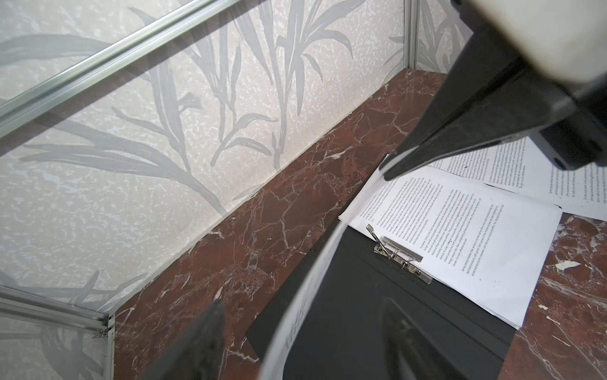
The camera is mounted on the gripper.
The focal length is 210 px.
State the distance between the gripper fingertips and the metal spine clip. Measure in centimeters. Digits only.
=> 34.2
